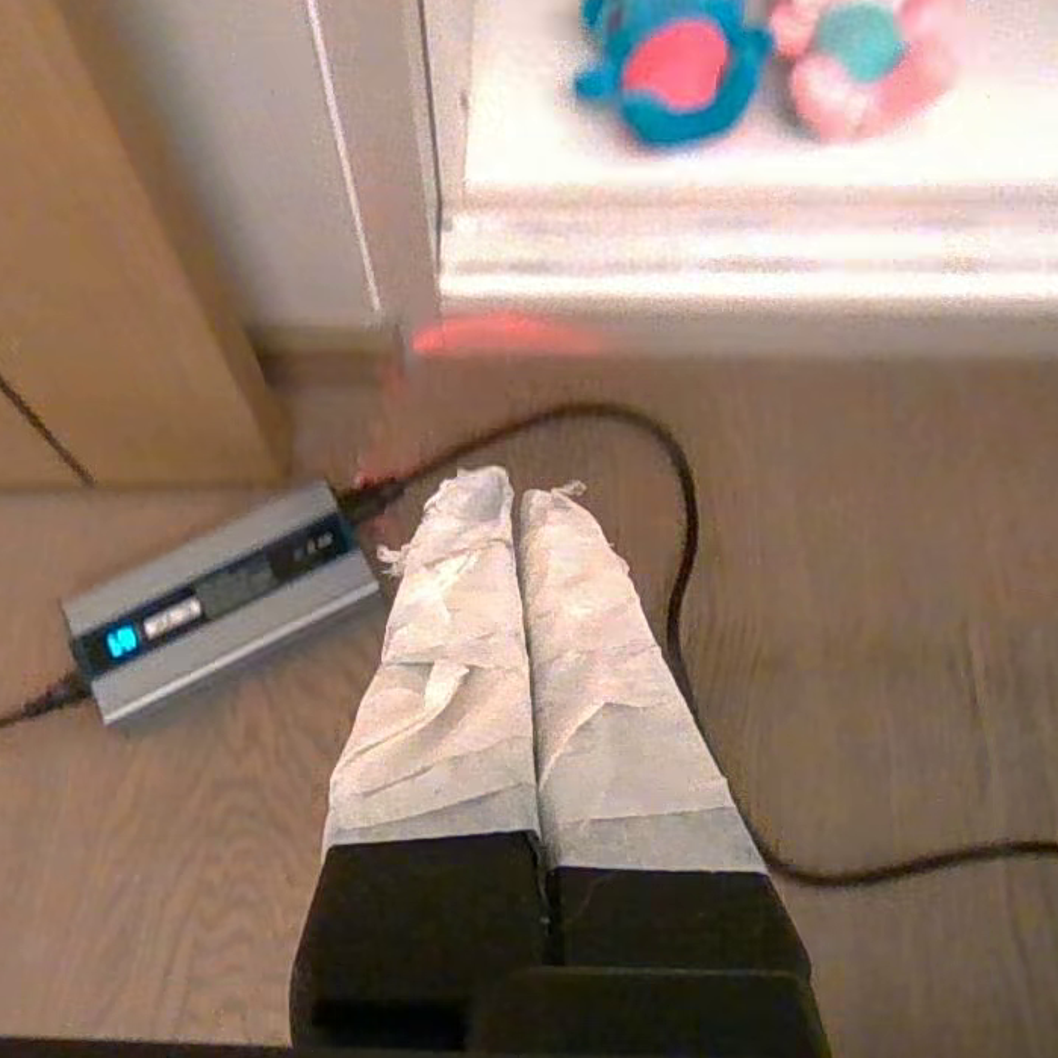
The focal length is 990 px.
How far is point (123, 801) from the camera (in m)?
0.746
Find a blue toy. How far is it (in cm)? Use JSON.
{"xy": [681, 47], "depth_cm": 76.1}
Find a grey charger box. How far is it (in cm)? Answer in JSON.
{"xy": [183, 618], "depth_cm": 73.7}
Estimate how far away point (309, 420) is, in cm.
85.4
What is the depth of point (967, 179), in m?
0.781
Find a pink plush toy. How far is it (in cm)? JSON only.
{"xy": [869, 43], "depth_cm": 75.0}
